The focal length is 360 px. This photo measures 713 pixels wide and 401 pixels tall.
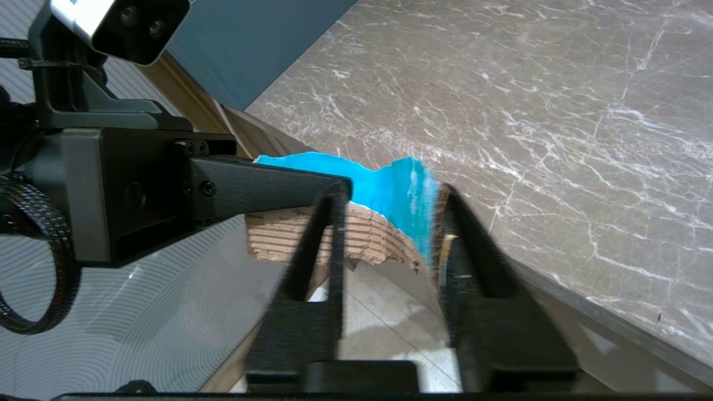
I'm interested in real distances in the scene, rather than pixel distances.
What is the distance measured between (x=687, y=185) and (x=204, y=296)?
106.3 centimetres

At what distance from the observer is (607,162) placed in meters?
0.359

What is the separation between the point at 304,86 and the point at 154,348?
0.854m

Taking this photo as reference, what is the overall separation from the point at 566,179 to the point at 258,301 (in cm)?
104.9

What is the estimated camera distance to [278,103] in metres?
0.606

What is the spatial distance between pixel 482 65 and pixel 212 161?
0.447m

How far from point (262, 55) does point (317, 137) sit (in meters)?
0.206

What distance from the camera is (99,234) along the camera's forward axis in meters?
0.128

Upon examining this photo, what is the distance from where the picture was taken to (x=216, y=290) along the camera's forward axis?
1050mm

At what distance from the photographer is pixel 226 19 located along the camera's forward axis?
0.542 m

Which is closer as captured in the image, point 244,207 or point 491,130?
point 244,207

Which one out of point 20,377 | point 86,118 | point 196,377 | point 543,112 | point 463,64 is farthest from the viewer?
point 196,377

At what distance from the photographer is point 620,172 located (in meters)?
0.350

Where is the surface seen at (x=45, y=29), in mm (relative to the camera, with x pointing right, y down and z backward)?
(-137, -75, -157)

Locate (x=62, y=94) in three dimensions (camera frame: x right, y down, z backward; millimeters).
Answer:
(-134, -48, -163)

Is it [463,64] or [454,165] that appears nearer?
[454,165]

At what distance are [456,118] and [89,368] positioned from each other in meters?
1.036

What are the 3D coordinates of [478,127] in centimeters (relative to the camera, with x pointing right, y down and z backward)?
(14.9, -8.9, -43.8)

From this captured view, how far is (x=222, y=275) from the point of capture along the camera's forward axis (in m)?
1.044

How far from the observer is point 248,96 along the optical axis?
2.056ft

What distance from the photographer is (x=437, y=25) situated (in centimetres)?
58.2

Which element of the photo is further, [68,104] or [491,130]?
[491,130]

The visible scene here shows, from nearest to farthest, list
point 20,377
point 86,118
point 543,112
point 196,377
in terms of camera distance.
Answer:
1. point 86,118
2. point 543,112
3. point 20,377
4. point 196,377
